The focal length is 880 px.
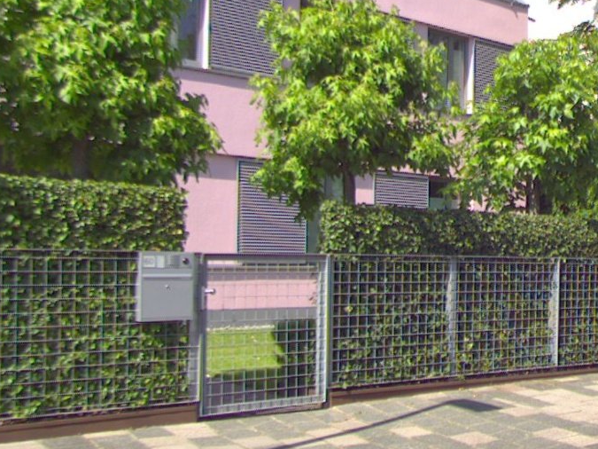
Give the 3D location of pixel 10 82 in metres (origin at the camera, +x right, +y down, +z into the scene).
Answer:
(-2.15, -1.05, 7.55)

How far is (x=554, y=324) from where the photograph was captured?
963 cm

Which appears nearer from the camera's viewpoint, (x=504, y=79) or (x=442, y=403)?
(x=442, y=403)

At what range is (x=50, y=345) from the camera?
7.26 meters

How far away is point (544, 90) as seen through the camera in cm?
1006

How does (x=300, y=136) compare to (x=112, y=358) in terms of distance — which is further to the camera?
(x=300, y=136)

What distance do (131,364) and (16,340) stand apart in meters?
0.85

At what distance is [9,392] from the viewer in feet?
23.3

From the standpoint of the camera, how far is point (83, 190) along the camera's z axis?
7.39m

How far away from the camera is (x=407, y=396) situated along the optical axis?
847cm

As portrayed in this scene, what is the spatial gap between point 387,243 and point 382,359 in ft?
3.58

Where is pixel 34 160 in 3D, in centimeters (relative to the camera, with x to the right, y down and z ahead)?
(-215, -51, 816)

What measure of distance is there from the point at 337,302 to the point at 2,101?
318cm

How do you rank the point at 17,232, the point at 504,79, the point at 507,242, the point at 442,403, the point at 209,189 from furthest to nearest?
the point at 209,189 → the point at 504,79 → the point at 507,242 → the point at 442,403 → the point at 17,232

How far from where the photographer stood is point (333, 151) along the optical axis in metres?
8.48

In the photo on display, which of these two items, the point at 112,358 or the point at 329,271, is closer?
the point at 112,358

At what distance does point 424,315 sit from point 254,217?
22.6ft

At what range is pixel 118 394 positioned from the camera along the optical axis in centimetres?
745

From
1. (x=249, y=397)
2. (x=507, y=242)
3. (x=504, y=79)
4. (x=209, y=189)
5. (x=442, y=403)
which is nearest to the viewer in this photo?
(x=442, y=403)

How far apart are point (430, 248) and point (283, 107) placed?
1.96 m

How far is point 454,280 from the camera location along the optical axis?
9017mm

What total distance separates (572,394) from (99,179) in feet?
15.7

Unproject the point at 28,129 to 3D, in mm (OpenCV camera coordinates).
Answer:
(-2072, -715, 7735)
